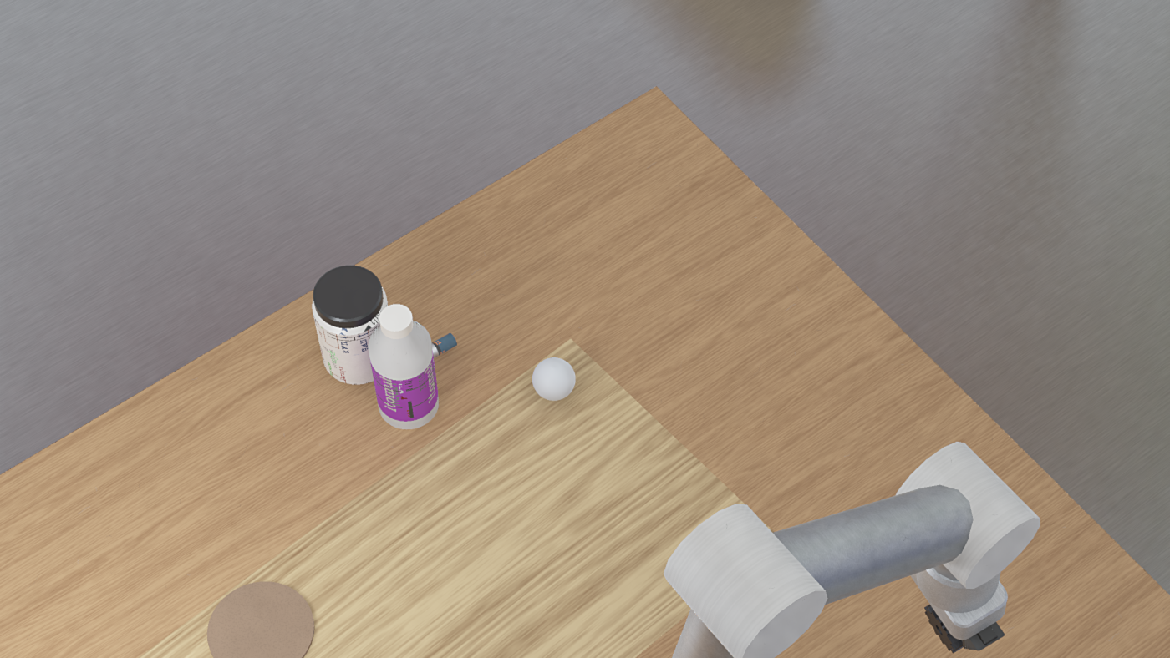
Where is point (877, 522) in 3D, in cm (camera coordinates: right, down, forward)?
(19.6, 13.0, 138.0)

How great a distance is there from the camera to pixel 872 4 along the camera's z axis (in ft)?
11.151

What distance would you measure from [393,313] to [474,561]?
244 mm

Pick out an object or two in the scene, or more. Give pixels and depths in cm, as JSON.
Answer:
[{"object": "ball", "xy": [553, 379], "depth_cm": 197.8}]

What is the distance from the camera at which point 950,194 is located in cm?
318.1

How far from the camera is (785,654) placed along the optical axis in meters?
1.861

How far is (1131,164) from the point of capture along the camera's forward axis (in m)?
3.211

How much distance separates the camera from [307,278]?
310.2 cm

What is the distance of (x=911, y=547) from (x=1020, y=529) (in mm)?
100

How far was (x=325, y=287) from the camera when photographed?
1947mm

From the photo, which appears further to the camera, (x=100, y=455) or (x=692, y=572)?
(x=100, y=455)

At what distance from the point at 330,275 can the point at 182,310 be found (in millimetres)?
1174

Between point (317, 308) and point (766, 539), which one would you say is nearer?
point (766, 539)

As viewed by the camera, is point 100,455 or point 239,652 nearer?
point 239,652

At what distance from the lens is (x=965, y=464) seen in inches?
57.45

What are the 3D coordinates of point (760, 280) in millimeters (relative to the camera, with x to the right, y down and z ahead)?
(179, -49, 2087)

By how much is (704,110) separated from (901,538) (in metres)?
1.955

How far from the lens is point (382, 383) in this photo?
1935 millimetres
